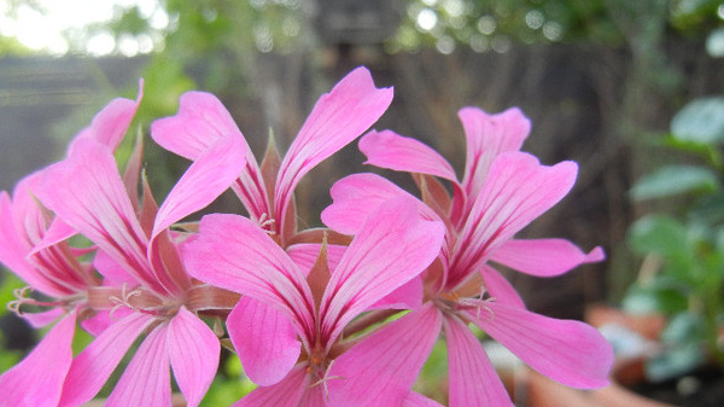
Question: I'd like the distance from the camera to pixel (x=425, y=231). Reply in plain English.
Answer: The range from the camera to pixel (x=425, y=231) is 115 millimetres.

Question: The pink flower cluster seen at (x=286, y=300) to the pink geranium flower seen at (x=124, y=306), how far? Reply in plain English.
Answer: From the pink flower cluster seen at (x=286, y=300) to the pink geranium flower seen at (x=124, y=306) it is 30 millimetres.

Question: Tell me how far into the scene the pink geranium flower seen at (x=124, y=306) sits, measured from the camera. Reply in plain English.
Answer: The pink geranium flower seen at (x=124, y=306) sits 136 millimetres from the camera.

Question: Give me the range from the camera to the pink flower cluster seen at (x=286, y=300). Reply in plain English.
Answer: The pink flower cluster seen at (x=286, y=300) is at a depth of 121 millimetres.

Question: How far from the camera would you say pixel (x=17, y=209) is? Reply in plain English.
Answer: Measured from the camera, pixel (x=17, y=209) is 143 millimetres away.

